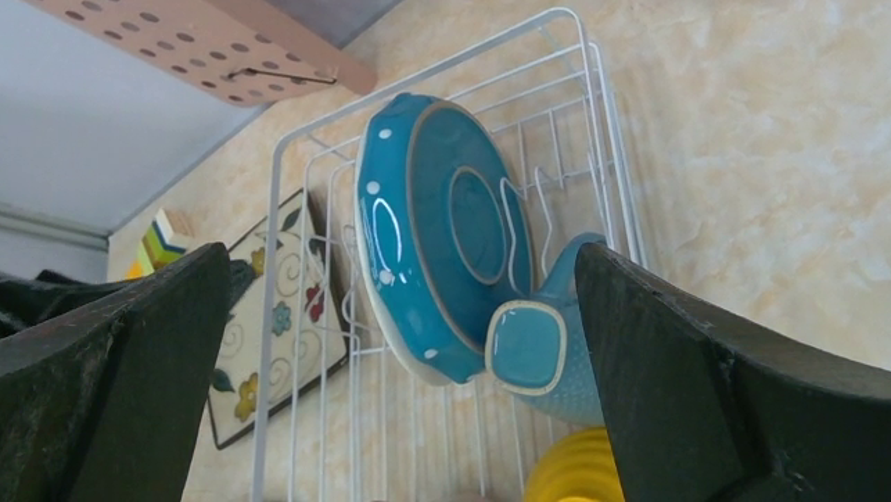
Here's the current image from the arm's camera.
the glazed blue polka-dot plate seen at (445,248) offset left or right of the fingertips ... Right: 0.020 m
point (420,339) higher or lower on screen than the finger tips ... Lower
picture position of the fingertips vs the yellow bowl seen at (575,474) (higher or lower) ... Higher
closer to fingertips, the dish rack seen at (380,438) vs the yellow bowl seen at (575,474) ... The yellow bowl
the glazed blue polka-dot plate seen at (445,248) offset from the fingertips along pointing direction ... 0.113 m
